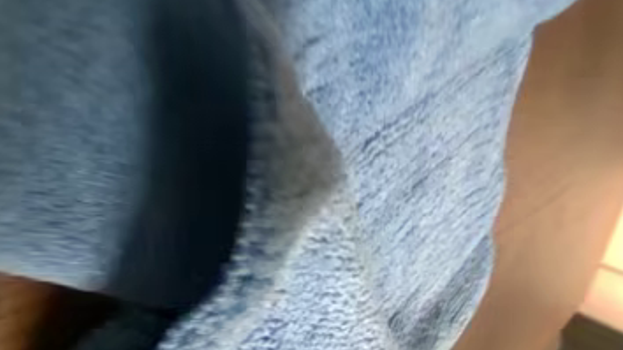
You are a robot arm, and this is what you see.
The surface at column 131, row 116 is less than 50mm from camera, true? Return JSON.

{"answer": false}

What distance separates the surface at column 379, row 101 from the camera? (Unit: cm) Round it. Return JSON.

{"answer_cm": 17}

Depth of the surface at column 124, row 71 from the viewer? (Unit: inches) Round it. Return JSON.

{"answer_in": 4}

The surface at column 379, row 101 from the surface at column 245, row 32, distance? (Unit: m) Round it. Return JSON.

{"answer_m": 0.09}

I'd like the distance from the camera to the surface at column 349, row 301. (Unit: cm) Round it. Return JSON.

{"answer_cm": 15}

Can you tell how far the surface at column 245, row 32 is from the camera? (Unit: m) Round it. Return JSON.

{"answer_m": 0.09}

